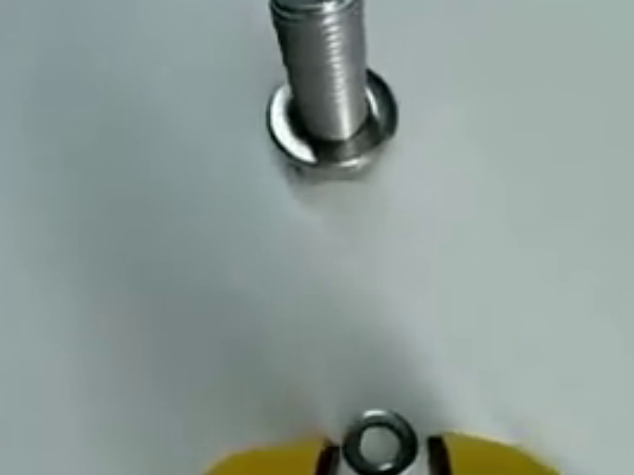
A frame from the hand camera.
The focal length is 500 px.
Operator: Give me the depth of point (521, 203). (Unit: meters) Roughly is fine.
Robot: 0.14 m
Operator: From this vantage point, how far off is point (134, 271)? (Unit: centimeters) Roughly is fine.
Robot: 15 cm
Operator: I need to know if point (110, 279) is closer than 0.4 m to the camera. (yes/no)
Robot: yes
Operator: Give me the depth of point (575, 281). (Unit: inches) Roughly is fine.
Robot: 5 in
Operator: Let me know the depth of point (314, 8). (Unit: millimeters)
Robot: 89 mm
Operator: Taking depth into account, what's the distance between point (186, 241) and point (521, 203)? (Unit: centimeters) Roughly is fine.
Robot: 10 cm
